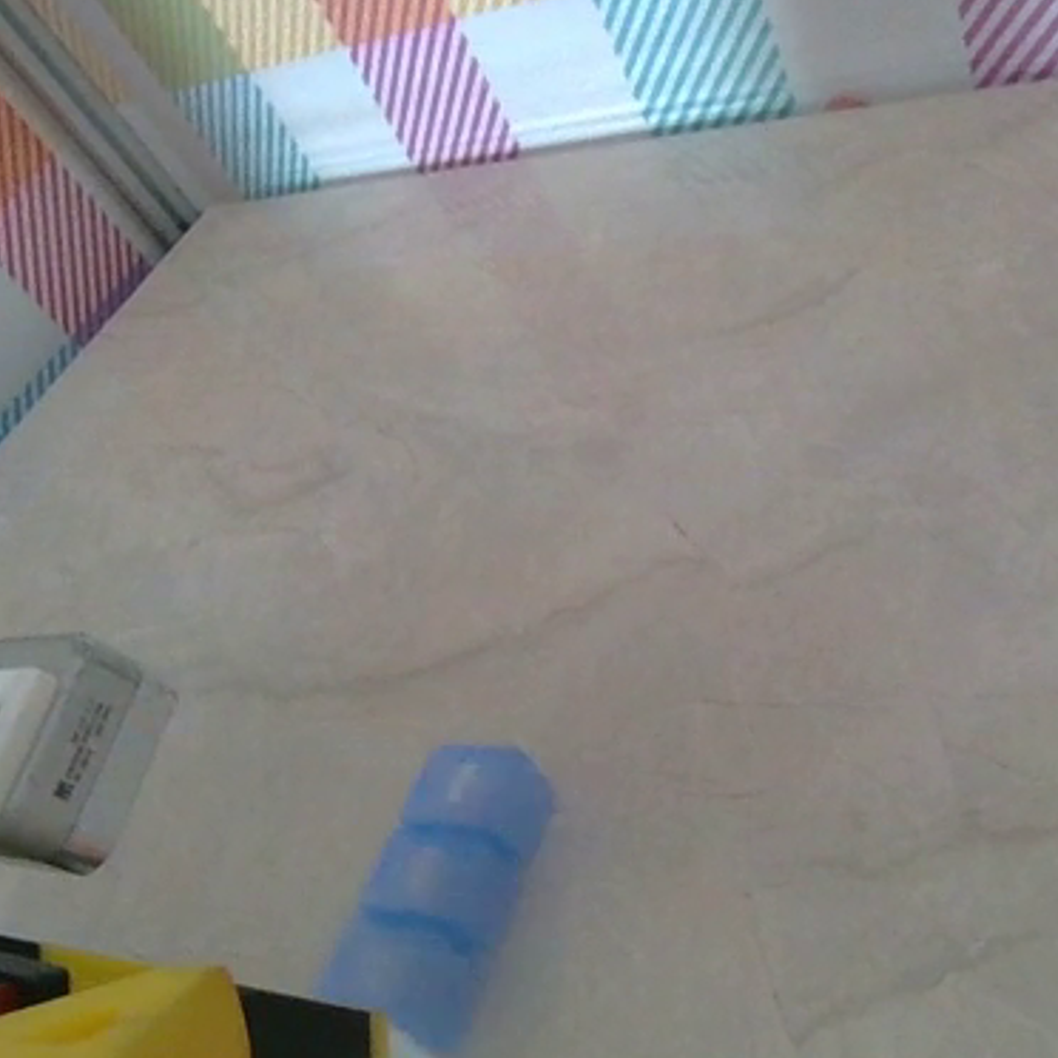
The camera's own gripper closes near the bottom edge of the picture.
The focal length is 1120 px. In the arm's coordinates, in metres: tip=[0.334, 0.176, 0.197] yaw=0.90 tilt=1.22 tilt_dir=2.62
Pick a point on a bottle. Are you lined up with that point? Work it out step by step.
Bottle: pixel (422, 937)
Where the gripper would land if it went straight down: below the image
Offset right in the image ≈ -0.135 m
Offset up in the image ≈ 0.102 m
Image right, in the arm's axes = (cos(yaw), sin(yaw)) = (cos(0.90), sin(0.90)) = (0.622, 0.783)
Image up, in the arm's axes = (-sin(yaw), cos(yaw)) = (-0.783, 0.622)
Move = offset right · image right + offset up · image up = -0.135 · (0.622, 0.783) + 0.102 · (-0.783, 0.622) = (-0.164, -0.042) m
New position = tip + move = (0.334, 0.176) + (-0.164, -0.042) = (0.170, 0.134) m
Distance to move = √((-0.164)² + (-0.042)²) = 0.169 m
Lined up (within 0.02 m)? 0.169 ≥ 0.02, so no
